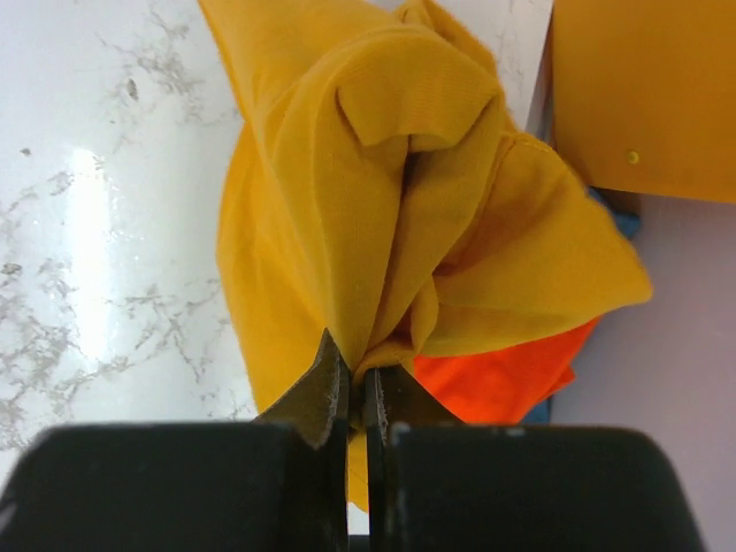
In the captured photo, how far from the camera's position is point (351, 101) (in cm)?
9.9

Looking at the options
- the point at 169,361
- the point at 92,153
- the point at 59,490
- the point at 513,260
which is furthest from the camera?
the point at 169,361

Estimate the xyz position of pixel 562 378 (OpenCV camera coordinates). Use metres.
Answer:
(0.137, 0.071, 0.311)

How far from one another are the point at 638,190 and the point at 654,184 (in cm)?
1.2

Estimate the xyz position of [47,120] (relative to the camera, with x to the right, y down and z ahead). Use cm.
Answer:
(-20.7, -10.2, 28.9)

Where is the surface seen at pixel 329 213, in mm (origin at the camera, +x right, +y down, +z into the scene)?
(-8, -15, 104)

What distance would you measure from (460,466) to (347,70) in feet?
0.289

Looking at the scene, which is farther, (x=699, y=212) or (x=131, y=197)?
(x=131, y=197)

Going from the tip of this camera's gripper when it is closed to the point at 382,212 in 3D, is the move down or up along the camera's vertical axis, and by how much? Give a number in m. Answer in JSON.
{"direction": "up", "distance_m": 0.036}

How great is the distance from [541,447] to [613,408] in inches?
13.94

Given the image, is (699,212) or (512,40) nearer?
(699,212)

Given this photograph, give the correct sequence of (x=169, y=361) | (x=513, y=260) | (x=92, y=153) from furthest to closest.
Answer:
1. (x=169, y=361)
2. (x=92, y=153)
3. (x=513, y=260)

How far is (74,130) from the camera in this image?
0.293 m

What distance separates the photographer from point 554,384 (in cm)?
31.2

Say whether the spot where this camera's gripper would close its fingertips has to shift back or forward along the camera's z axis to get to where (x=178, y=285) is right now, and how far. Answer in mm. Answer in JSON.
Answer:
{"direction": "forward", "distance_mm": 181}

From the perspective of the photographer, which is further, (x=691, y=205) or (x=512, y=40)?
(x=512, y=40)

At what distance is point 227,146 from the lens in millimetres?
310

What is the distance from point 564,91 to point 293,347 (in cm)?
28.2

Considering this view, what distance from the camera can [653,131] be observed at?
0.263m

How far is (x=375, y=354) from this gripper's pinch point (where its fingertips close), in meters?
0.037

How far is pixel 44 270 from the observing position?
313 mm

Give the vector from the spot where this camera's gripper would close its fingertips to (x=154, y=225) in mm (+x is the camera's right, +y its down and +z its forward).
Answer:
(-147, -57, 168)

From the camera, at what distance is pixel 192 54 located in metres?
0.291

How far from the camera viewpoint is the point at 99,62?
285mm

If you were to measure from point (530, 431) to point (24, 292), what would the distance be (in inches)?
14.92

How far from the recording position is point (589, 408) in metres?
0.356

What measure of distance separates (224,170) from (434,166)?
23.8 cm
